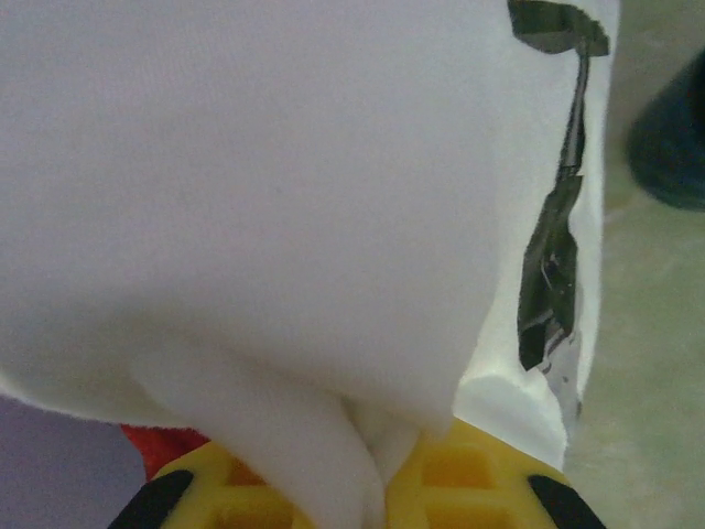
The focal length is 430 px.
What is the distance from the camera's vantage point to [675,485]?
27.0 centimetres

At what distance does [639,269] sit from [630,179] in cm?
6.0

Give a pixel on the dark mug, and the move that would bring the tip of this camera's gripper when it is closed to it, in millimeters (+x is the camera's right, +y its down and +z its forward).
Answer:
(672, 144), offset (166, -92, 128)

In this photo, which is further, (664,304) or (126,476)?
(126,476)

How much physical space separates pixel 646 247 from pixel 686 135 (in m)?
0.092

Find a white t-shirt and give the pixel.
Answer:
(277,165)

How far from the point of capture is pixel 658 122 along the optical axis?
0.769 feet

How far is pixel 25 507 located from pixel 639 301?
41.8 cm

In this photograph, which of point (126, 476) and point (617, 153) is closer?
point (617, 153)

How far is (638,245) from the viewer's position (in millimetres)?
281

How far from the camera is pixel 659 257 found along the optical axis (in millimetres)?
278

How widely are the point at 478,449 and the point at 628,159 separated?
28.7 cm

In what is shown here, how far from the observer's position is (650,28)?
286mm

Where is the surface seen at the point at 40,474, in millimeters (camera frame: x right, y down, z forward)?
(-211, 142, 289)

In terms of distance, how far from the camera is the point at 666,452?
27.2 cm

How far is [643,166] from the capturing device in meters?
0.264

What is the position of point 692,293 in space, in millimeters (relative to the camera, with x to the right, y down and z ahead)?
(217, 19, 273)

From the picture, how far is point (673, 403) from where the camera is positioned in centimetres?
27.3

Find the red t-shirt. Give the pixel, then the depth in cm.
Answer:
(166, 444), 27.6 cm

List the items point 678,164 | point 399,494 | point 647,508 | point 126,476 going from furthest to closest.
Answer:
point 126,476 → point 647,508 → point 678,164 → point 399,494
